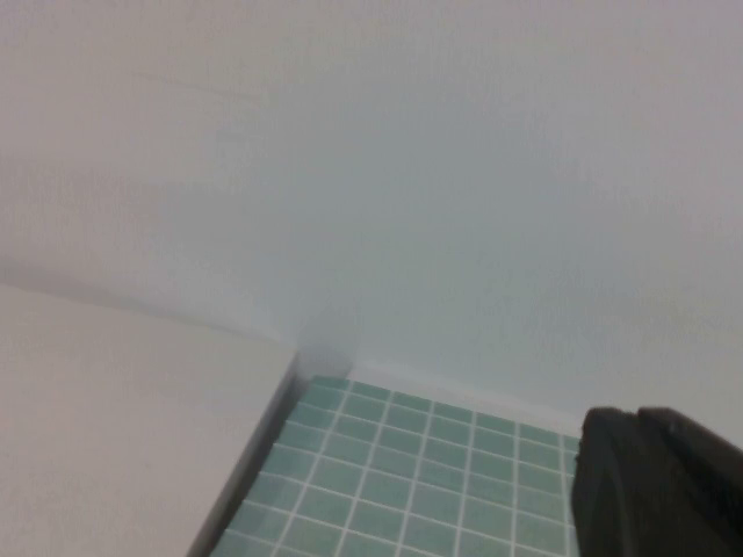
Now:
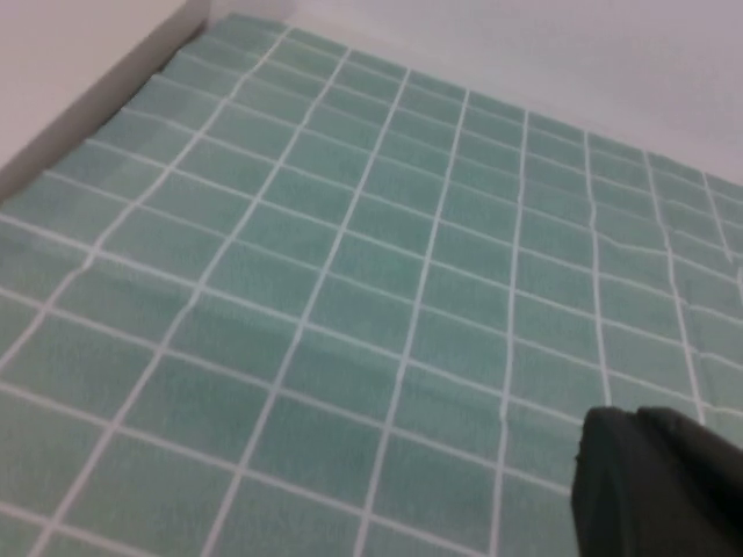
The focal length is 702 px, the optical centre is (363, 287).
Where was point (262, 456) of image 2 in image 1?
out of view
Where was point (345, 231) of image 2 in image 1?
out of view
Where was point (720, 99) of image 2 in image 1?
hidden
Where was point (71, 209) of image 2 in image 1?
out of view
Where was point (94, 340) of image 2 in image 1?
out of view
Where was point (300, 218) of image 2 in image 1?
out of view
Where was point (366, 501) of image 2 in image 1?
out of view
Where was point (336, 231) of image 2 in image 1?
out of view
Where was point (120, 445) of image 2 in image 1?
out of view
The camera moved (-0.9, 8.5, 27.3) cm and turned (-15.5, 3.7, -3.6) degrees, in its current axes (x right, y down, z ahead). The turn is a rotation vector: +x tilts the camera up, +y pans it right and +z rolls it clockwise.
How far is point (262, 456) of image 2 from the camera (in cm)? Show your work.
In image 1: out of view, so can't triangulate
Depth by eye ~ 25.1 cm
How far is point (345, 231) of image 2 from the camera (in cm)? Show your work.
In image 1: out of view, so can't triangulate
Depth by eye ~ 36.5 cm
